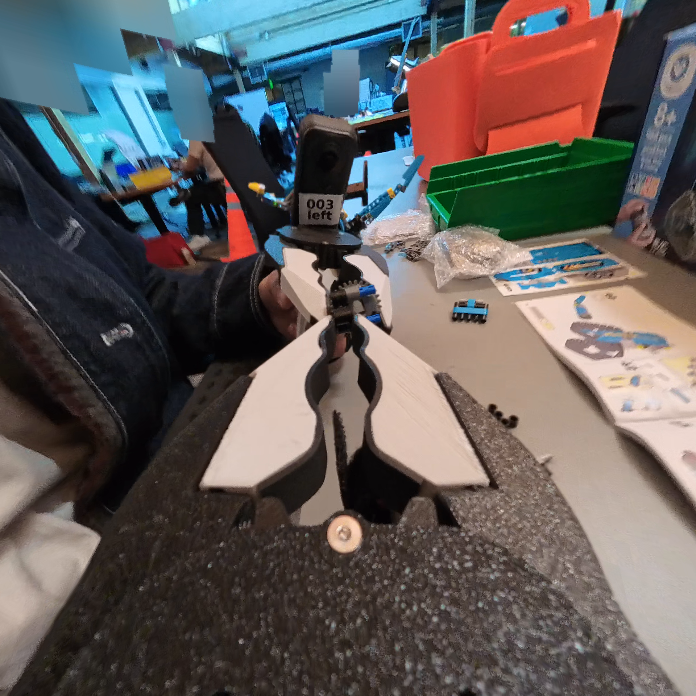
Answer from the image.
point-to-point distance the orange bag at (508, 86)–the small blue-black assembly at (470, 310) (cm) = 48.4
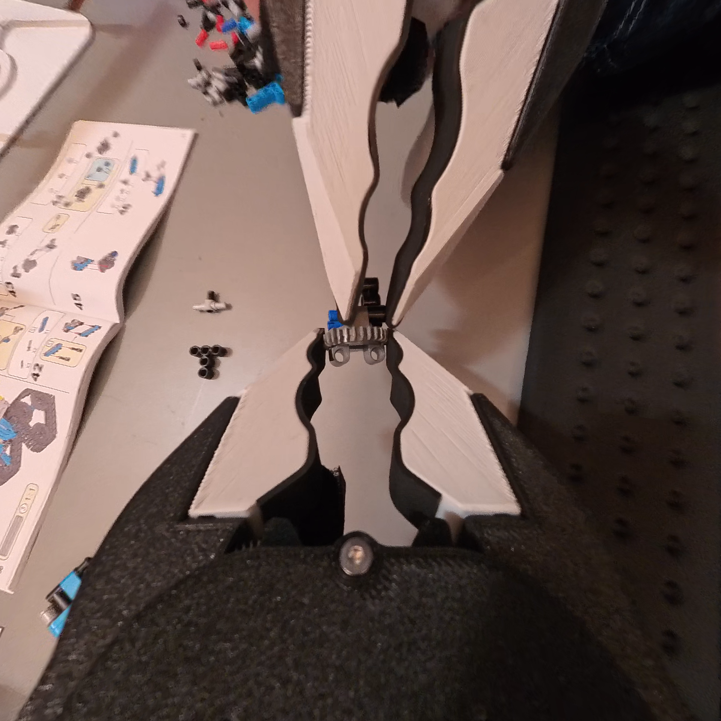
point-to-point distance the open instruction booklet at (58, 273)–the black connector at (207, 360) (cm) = 13.8
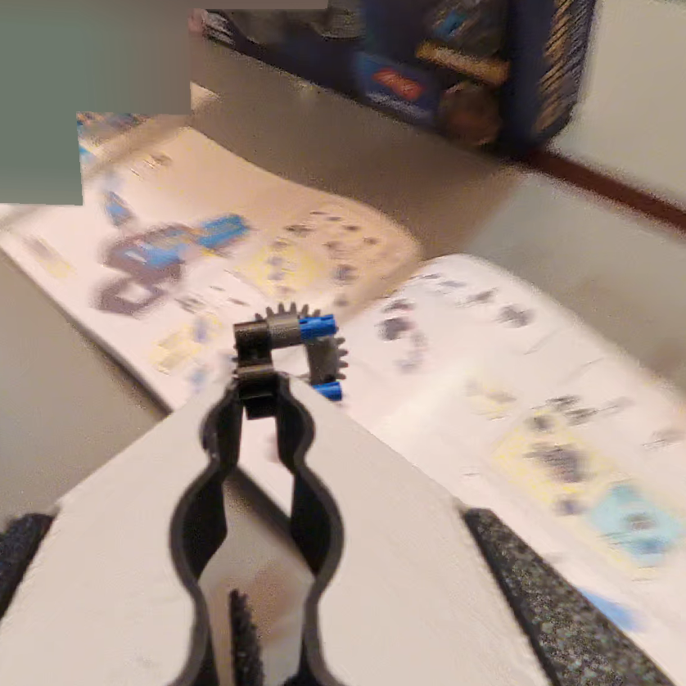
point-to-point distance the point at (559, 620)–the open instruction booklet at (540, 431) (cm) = 15.8
